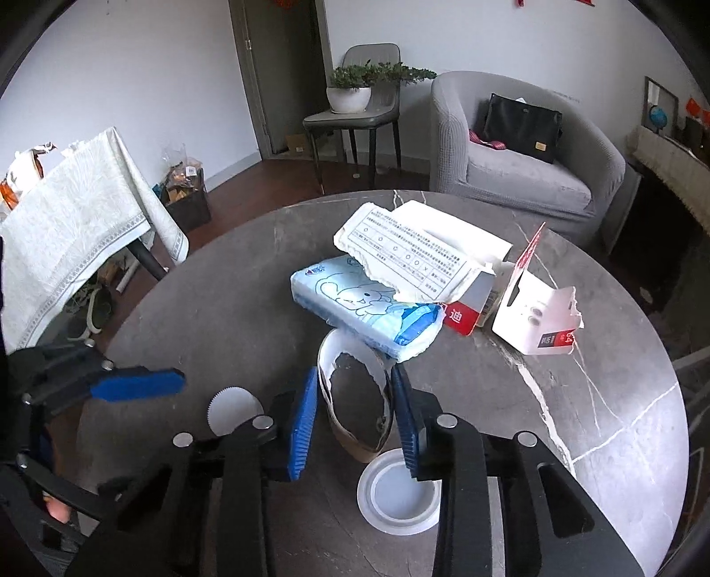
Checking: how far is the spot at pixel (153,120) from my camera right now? approx. 111.9 centimeters
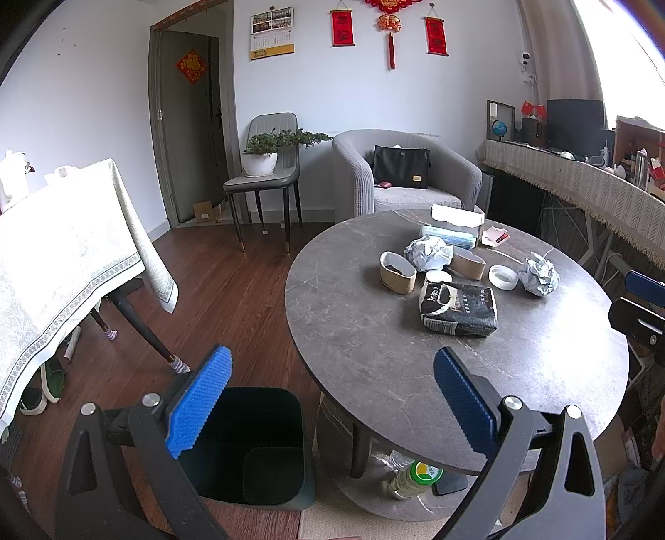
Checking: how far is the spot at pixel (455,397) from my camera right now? approx. 8.3 centimeters
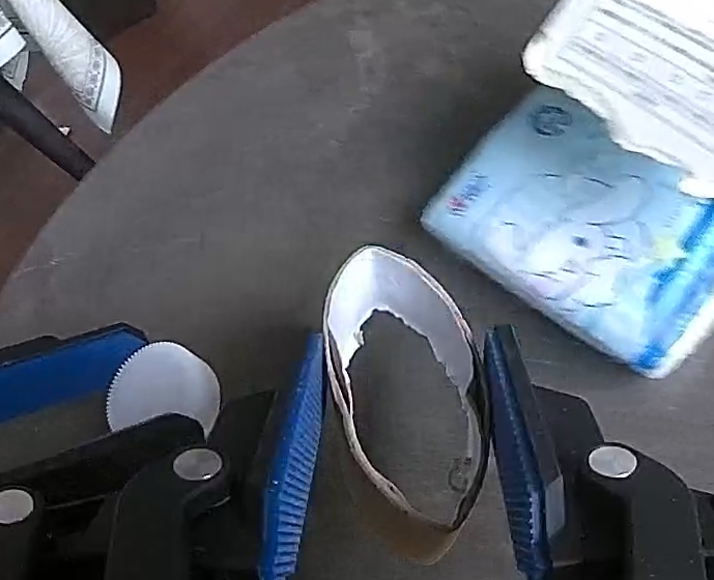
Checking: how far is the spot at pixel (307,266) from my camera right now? approx. 18.9 centimeters
